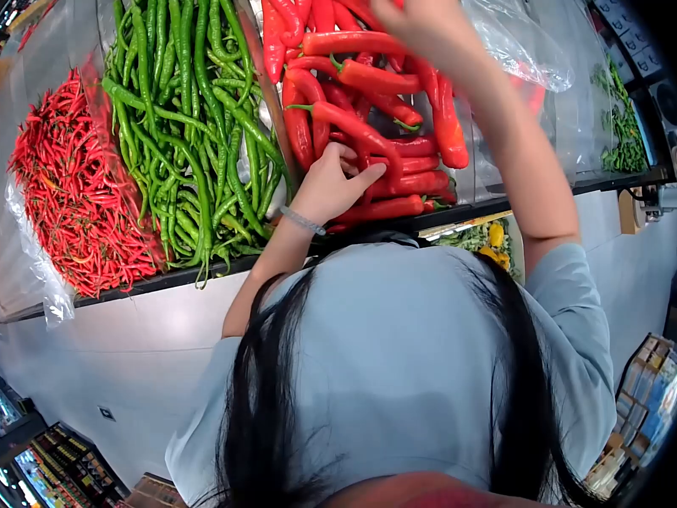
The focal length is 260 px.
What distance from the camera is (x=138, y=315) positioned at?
4.647 feet

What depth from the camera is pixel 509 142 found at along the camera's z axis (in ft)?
0.587

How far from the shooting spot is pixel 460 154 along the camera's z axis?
341mm

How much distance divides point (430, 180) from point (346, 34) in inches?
10.18

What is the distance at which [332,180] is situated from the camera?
11.75 inches

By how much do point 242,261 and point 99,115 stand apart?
409 millimetres

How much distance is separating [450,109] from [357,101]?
14.3 cm

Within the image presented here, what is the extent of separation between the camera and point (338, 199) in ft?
0.974

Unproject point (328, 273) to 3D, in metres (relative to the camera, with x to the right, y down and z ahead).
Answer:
(-0.009, 0.018, 0.239)

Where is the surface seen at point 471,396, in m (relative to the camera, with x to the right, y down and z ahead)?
(0.090, 0.092, 0.135)

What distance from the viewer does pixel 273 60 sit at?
0.288 meters

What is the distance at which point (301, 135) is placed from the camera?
0.362 m

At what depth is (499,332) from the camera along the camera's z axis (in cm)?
15.7

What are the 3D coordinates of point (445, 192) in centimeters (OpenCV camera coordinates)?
(19.8, -11.1, 43.9)

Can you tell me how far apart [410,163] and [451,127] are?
9.0cm

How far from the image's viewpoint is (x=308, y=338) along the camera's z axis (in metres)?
0.190
